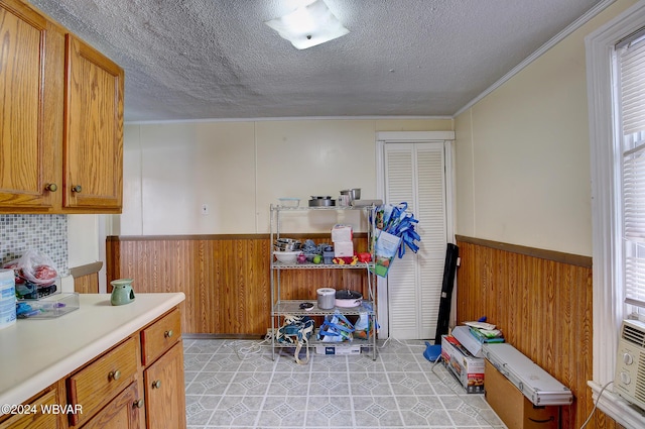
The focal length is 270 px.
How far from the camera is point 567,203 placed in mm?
1424

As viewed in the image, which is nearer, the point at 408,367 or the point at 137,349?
the point at 137,349

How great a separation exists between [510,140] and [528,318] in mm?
1160

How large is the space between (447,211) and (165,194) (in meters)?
2.79

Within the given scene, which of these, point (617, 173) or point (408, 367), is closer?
point (617, 173)

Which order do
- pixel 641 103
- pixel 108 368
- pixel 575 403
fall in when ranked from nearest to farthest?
1. pixel 108 368
2. pixel 641 103
3. pixel 575 403

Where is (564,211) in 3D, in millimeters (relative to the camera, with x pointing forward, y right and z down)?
(1439, 1278, -16)

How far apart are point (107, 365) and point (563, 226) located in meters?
2.13

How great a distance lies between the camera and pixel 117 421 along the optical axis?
975 mm

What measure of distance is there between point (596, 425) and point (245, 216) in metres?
2.67

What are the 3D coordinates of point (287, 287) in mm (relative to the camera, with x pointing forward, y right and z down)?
(2684, -342, 713)

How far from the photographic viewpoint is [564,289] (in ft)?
4.76

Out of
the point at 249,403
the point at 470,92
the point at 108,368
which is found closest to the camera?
the point at 108,368

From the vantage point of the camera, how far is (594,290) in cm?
129

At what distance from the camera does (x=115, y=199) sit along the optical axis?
1.38 meters

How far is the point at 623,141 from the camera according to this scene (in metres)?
1.19

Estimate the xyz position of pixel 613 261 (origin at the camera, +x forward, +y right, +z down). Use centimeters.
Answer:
(121, 129, 21)

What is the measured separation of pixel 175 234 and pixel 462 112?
9.74 ft

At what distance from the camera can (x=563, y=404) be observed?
1.37m

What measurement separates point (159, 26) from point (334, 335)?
240 centimetres

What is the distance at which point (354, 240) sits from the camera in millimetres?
2670

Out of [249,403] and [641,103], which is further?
[249,403]

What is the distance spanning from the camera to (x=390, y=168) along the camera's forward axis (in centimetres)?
267
